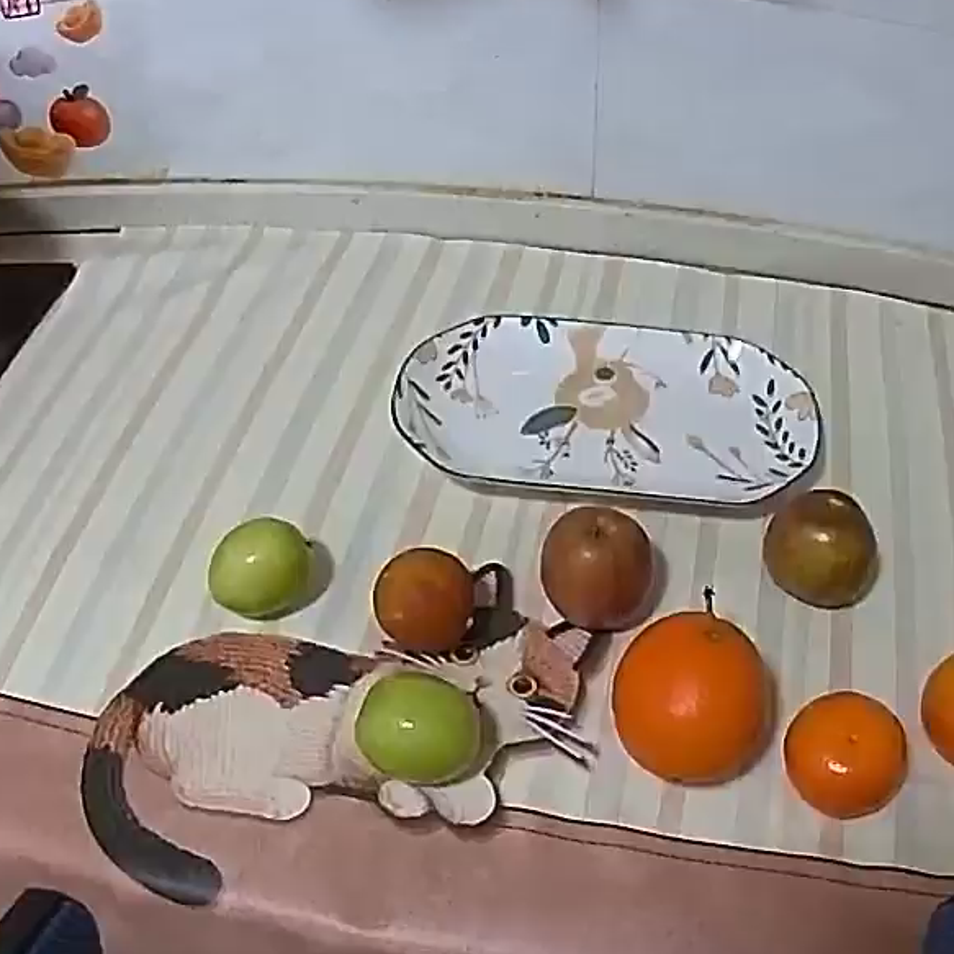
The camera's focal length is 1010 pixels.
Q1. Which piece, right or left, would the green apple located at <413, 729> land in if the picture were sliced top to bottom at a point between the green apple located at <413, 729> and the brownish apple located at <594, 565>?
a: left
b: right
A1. a

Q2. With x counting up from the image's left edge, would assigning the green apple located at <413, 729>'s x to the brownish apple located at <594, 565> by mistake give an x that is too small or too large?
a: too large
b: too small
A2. b

